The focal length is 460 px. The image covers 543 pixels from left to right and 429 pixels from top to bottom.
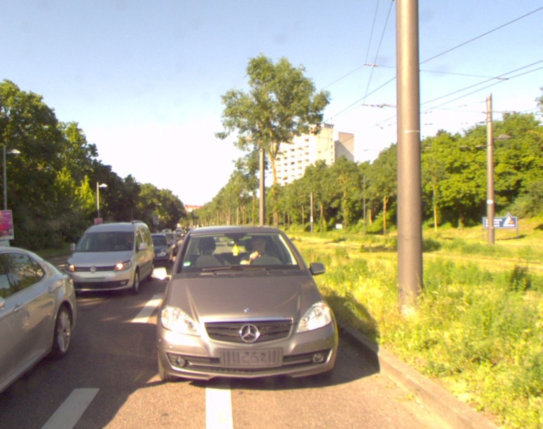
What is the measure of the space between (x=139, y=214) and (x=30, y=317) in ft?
237

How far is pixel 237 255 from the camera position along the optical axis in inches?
219

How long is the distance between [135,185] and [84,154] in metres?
10.4

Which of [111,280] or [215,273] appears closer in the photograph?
[215,273]

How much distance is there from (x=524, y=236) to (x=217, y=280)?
4480 cm

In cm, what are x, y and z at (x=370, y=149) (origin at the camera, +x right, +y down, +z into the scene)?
(487, -337, 2569)

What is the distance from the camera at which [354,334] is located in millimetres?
6491

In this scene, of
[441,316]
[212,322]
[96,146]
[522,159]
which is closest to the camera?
[212,322]

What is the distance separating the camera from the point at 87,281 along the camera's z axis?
9.77 meters

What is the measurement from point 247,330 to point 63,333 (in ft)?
8.87

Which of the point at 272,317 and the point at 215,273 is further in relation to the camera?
the point at 215,273

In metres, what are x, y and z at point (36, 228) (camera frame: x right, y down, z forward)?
(-17.84, 1.01, 31.82)

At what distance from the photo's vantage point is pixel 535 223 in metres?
46.8

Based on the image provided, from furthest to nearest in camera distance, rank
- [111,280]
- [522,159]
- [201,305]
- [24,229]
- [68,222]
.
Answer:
[522,159] → [68,222] → [24,229] → [111,280] → [201,305]

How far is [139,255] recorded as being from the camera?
11.2 metres

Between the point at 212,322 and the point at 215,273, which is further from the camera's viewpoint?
the point at 215,273

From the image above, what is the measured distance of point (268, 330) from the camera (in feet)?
13.6

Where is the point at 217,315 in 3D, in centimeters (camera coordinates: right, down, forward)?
(-56, 97, 433)

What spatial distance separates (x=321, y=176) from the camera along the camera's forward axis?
199 feet

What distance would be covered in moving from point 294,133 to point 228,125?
3833mm

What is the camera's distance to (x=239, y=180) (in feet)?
124

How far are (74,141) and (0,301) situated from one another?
52240 mm

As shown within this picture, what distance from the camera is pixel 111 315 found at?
8577 millimetres
